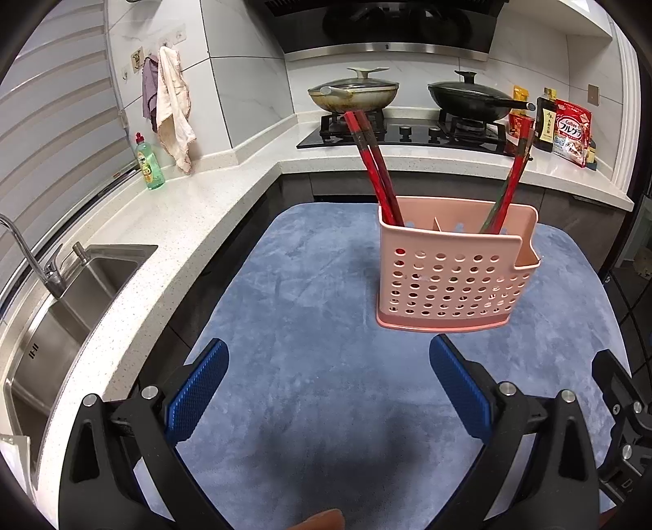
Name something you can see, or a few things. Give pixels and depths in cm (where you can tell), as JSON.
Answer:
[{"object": "pink perforated utensil holder", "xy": [452, 277], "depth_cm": 22.5}, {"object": "steel sink", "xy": [61, 318]}, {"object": "white counter", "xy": [179, 220], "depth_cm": 47.2}, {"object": "blue mat", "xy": [310, 310], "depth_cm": 33.0}, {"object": "green soap bottle", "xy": [149, 163], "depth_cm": 67.1}]

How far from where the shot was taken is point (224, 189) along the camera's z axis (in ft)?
1.803

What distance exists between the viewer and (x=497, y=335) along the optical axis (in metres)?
0.258

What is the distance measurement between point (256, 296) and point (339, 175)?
1.420 feet

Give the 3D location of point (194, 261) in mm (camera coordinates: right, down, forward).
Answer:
(-219, -5, 375)

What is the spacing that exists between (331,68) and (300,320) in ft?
3.641

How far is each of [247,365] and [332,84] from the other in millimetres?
828

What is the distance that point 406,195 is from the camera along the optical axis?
648 millimetres

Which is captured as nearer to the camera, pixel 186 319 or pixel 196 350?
pixel 196 350

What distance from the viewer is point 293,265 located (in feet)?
1.318

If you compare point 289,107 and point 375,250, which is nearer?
point 375,250

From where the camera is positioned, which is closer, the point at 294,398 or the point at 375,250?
the point at 294,398

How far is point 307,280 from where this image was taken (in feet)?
1.224

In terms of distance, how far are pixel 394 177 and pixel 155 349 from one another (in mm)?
648

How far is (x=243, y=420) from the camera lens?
0.225 m

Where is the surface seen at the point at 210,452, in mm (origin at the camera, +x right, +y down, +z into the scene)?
(-127, 205, 194)

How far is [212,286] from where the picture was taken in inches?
16.91

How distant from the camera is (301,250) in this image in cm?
42.7
